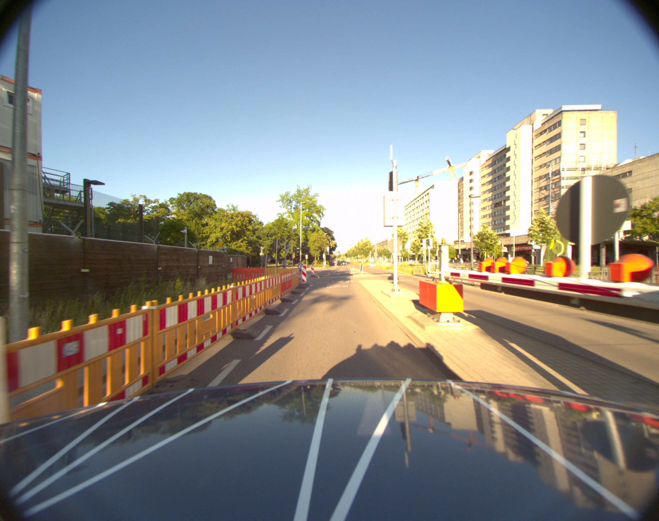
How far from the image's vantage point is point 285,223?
51.9 metres

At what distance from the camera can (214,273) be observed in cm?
1222

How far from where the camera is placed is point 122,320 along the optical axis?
560 centimetres

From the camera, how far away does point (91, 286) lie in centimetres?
609

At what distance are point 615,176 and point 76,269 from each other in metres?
82.0

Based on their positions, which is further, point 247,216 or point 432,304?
point 247,216

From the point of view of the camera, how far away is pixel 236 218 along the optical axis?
29.2 m

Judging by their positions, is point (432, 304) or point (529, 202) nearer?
point (432, 304)

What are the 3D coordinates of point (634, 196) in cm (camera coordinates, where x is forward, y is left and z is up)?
(4613, -6046, 1334)

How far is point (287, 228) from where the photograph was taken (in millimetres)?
53193

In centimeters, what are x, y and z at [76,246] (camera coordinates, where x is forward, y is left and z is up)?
(575, 633, 41)

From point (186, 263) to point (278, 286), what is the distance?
14.8ft

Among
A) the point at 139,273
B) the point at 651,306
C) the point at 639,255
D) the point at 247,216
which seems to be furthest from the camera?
the point at 639,255

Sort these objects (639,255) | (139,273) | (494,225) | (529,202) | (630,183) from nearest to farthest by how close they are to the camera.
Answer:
(139,273)
(639,255)
(630,183)
(529,202)
(494,225)

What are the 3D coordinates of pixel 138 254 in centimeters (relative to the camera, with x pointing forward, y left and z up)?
(761, 632, 30)

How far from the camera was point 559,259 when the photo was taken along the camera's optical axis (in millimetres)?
40459

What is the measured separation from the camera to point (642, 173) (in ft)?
147

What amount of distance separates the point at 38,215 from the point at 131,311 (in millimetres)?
8390

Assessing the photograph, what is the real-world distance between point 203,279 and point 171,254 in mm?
2468

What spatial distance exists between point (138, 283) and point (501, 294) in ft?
31.2

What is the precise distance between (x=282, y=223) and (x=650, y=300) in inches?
2145

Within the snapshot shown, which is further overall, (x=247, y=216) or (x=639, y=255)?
(x=639, y=255)

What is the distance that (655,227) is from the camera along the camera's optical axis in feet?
101
